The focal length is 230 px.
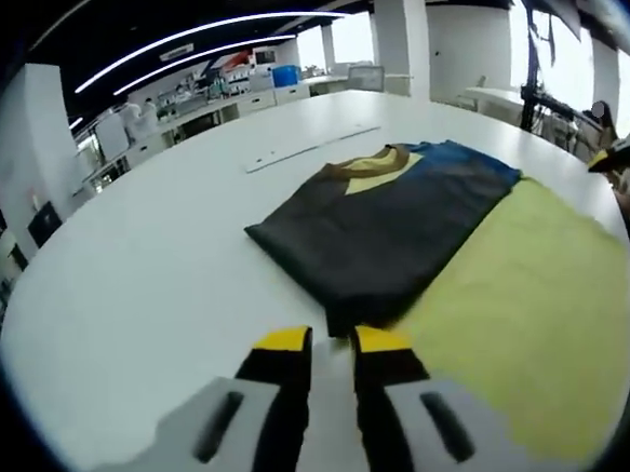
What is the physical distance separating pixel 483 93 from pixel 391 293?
7.778 ft

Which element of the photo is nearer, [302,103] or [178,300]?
[178,300]

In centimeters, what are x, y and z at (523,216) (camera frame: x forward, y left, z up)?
(17.5, -23.3, 2.1)

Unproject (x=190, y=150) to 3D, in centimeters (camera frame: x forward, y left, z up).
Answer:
(56.6, 36.9, 24.7)

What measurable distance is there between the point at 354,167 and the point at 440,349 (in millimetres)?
234

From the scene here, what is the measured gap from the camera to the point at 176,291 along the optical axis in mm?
181

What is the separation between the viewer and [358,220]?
205 millimetres

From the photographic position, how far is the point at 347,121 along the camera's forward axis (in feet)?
1.62

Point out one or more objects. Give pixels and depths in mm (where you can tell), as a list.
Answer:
- thin pale strip (308, 148): 379 mm
- white round table (157, 259): 221 mm
- folded garment (384, 221): 198 mm
- yellow-green template (524, 302)

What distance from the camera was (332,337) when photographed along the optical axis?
131mm

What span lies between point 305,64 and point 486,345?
22.709 feet

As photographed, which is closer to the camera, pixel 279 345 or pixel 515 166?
pixel 279 345

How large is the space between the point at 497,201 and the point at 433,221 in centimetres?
10.4

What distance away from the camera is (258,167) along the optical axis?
1.146 ft

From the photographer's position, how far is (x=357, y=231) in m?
0.19

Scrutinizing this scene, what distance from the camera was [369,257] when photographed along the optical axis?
166 mm

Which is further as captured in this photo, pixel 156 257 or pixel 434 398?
pixel 156 257

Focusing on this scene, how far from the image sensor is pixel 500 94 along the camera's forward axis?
142.3cm
